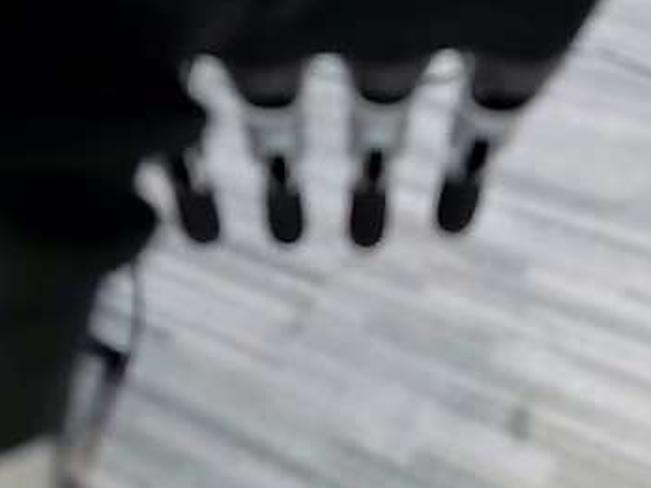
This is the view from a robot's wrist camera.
> Which is further off, point column 592, row 322 or point column 253, row 94? Tell me briefly.
I think point column 592, row 322.
> Depth-wise, point column 554, row 206 or point column 406, row 466: which comes first? Tell me briefly.
Point column 406, row 466, I think.
> Calculate the distance from point column 592, row 322 to point column 406, row 466. Tell me briefly.
I get 272 mm.
> What's the spatial distance between point column 60, row 434 and point column 253, row 94? Tell me briefly.
75 mm or so.
